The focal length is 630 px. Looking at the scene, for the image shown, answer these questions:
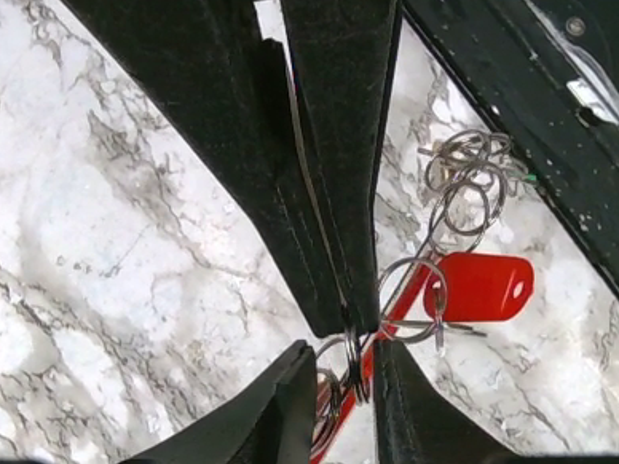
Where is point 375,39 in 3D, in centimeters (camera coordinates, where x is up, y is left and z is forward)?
(2.8, -1.0, 9.2)

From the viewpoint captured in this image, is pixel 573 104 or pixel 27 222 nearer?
pixel 573 104

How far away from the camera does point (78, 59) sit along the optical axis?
447 millimetres

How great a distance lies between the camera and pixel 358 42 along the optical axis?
0.092m

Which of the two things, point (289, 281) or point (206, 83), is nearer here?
point (206, 83)

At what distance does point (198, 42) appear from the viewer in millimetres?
91

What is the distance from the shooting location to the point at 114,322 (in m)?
0.401

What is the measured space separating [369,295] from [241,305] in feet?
0.874

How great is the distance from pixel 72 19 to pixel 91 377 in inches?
9.57

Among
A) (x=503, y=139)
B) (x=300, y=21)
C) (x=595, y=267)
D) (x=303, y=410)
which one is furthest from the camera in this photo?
(x=503, y=139)

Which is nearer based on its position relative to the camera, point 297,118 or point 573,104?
point 297,118

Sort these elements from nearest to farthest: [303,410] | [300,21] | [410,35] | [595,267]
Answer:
[300,21] → [303,410] → [595,267] → [410,35]

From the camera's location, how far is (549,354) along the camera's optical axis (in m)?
0.353

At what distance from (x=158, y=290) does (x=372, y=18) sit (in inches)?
13.19

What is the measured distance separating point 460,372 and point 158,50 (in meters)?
0.309

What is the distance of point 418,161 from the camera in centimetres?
39.3

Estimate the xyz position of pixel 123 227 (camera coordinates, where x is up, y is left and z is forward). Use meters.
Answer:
(0.002, 0.118, 0.415)

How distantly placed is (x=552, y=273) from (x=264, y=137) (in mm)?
303

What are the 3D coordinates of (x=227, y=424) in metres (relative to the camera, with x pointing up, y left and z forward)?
(-0.029, 0.012, 0.092)

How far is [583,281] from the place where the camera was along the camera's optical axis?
359 millimetres

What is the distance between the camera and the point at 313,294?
12.9cm

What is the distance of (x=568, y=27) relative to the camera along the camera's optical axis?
0.393 meters

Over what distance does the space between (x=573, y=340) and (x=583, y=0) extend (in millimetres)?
218
